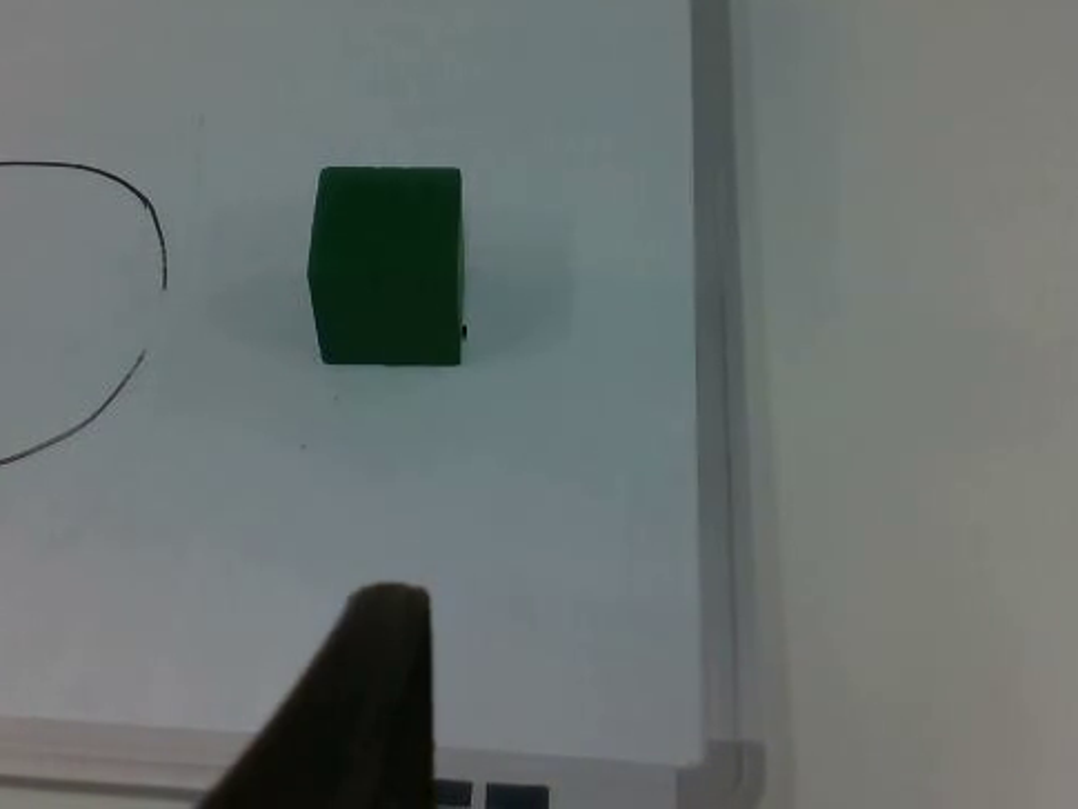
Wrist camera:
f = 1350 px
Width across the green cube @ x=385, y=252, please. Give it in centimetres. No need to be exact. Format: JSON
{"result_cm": 5}
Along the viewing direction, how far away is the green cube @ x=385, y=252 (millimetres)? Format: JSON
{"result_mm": 436}
